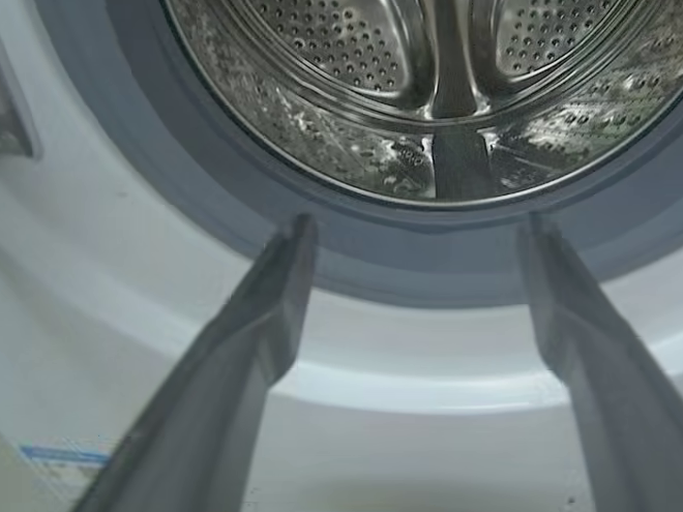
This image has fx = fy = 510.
Kindly provide the distance between the drum at x=347, y=17 and the spot at x=100, y=227. Answer in cm. Roughly 39.8 centimeters.
The spot at x=134, y=299 from the spot at x=225, y=211, distance in cm? Roughly 9.1 centimeters.
Distance from the spot at x=87, y=97 to the spot at x=22, y=290 in cm? Roughly 12.7 centimeters.
Depth to the drum at x=347, y=17, please. Answer in cm. Roughly 56.7 centimeters.
how much further is the spot at x=680, y=326 than the spot at x=87, y=97 from the cam
Answer in cm. Roughly 5.3 centimeters.
